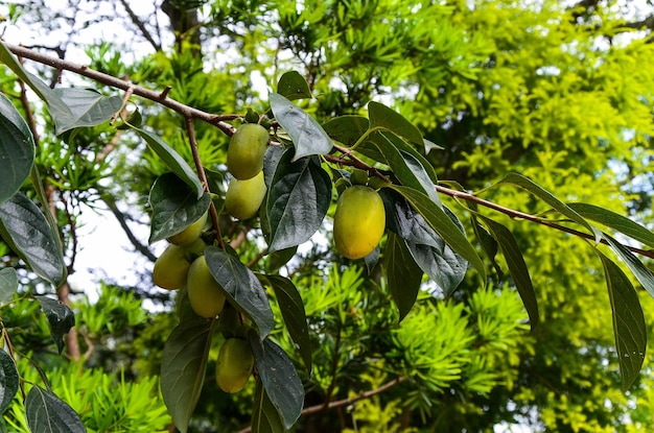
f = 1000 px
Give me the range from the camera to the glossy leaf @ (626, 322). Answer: 82.3 cm.
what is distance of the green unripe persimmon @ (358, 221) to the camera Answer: 75.0 cm.
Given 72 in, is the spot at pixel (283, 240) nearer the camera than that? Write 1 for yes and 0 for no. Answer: 1
